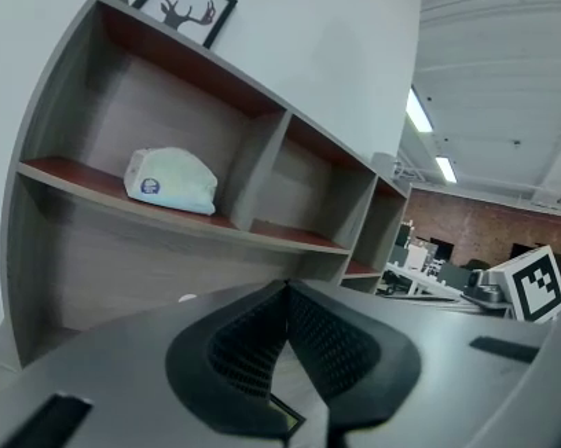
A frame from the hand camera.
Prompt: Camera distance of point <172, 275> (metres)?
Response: 0.415 metres.

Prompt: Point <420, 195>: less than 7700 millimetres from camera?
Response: Yes.

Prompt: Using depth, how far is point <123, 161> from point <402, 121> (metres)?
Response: 0.975 metres.

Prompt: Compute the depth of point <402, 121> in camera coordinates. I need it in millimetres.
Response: 740 millimetres.

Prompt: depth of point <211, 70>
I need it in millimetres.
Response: 231 millimetres.

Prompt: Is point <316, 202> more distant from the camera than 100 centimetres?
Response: No.

